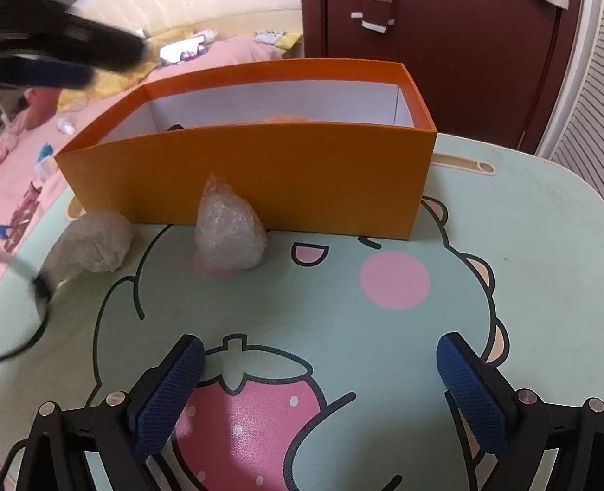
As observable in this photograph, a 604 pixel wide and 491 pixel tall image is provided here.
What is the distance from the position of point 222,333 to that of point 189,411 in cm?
4.0

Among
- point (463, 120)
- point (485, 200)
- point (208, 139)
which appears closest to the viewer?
point (208, 139)

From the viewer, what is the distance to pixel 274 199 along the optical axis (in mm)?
147

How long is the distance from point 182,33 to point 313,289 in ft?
3.449

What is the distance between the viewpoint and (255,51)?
61.0cm

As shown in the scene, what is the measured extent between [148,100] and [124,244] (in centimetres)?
17.0

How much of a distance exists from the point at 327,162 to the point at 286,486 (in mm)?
135

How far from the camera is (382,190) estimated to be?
13.0 cm

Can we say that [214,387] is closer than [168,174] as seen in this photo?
Yes

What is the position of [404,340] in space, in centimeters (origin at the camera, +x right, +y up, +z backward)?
(4.5, -4.2, -11.5)

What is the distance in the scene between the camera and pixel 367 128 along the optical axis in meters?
0.107

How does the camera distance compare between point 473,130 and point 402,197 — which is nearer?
point 402,197

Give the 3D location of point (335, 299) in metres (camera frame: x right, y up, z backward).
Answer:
(0.015, -0.025, -0.132)

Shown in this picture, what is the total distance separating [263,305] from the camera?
0.133 metres

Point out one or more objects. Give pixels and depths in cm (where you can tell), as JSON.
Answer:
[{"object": "dark red door", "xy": [450, 23]}, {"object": "mint cartoon table", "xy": [529, 237], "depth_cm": 14.7}, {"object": "crumpled white bag", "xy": [93, 246], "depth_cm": 13.8}, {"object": "orange box", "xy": [274, 177], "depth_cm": 13.6}]

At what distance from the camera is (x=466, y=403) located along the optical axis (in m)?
0.073

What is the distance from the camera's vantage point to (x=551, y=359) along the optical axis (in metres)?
0.094

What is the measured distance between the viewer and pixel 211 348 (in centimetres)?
12.0
